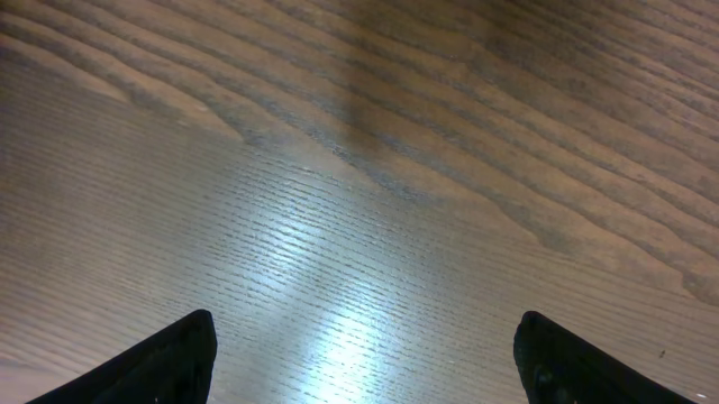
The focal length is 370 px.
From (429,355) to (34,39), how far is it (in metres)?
0.263

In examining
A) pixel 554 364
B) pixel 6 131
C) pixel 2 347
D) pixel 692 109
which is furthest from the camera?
pixel 2 347

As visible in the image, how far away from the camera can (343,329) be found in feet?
0.688

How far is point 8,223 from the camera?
20.4 centimetres

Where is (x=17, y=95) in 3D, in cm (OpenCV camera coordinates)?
(-17.6, -5.4, 18.5)

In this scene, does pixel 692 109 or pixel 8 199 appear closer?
pixel 692 109

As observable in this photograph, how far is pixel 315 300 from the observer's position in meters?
0.206

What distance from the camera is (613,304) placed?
0.646 ft

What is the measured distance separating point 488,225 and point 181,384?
0.504 feet

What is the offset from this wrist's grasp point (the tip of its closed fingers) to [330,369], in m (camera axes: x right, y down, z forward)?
(-0.018, 0.067, 0.122)

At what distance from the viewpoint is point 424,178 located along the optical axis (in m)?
0.184

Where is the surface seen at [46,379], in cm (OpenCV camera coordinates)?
(-20.3, 11.4, 23.2)

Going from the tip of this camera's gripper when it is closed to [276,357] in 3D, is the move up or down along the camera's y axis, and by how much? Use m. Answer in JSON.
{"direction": "down", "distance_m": 0.059}

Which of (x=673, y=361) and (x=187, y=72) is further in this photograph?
(x=673, y=361)

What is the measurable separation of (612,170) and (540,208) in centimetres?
3.8

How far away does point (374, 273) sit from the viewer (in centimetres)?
20.0

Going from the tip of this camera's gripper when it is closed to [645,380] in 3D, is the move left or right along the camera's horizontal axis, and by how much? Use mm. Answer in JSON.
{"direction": "right", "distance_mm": 49}

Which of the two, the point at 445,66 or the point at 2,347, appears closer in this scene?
the point at 445,66

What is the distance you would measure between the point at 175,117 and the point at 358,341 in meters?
0.157

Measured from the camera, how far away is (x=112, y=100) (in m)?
0.182

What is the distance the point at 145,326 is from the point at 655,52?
11.94 inches

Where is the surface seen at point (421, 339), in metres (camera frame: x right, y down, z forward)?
(0.034, 0.079, 0.209)

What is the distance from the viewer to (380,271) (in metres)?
0.199

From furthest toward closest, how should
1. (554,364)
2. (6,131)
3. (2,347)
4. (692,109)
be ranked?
(2,347), (6,131), (692,109), (554,364)

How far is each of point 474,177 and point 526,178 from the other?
0.084 ft

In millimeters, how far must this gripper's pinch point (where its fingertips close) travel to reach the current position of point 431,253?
107

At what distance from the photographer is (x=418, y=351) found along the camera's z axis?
21.1 centimetres
